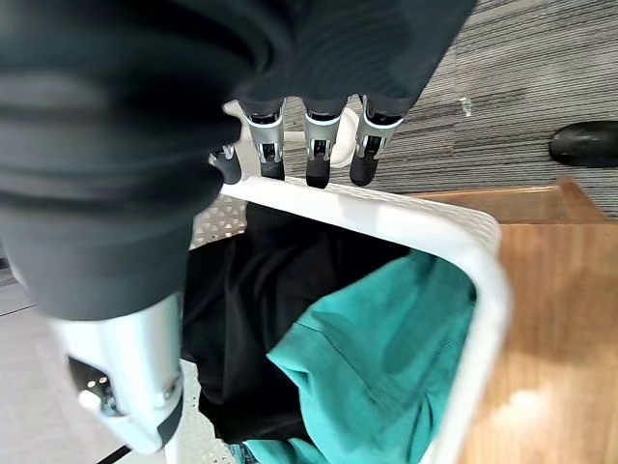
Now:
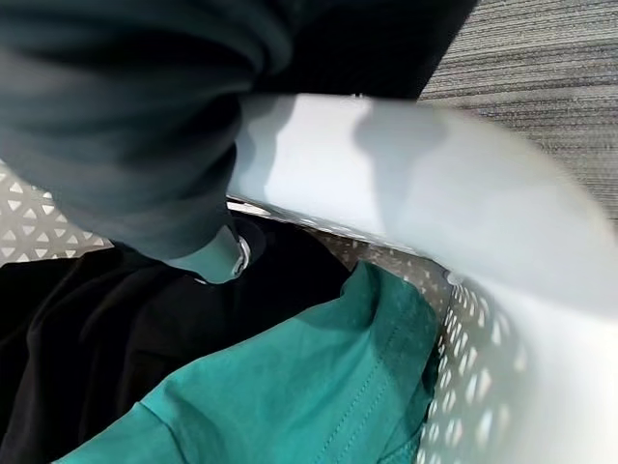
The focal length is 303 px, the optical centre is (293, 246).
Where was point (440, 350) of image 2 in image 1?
hidden
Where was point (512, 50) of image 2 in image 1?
out of view
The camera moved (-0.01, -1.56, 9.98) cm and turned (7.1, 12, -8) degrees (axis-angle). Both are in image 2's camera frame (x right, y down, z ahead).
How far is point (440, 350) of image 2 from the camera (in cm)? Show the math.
In image 1: hidden, so can't triangulate
Estimated depth ≈ 14.9 cm
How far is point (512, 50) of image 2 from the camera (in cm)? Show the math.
In image 1: out of view, so can't triangulate
Estimated depth ≈ 46.0 cm
